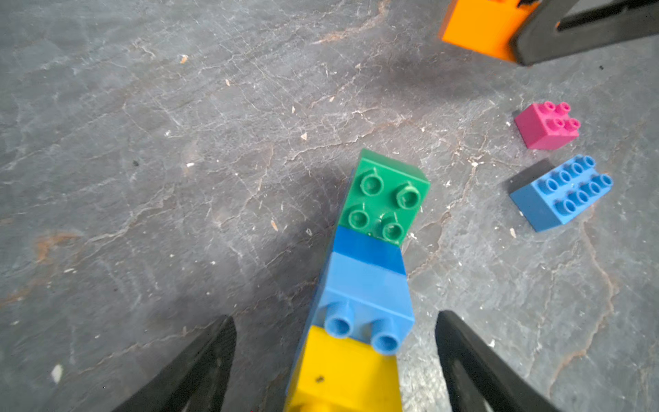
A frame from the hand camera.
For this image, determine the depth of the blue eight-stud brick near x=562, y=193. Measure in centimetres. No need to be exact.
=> The blue eight-stud brick near x=562, y=193 sits about 16 centimetres away.
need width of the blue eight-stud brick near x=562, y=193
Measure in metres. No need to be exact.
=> 0.03 metres or so.
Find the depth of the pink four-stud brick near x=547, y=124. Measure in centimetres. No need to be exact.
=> About 19 centimetres.
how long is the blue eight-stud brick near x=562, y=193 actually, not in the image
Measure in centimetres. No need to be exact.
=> Maybe 7 centimetres.
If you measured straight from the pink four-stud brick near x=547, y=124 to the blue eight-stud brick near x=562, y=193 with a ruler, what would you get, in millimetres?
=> About 60 millimetres apart.
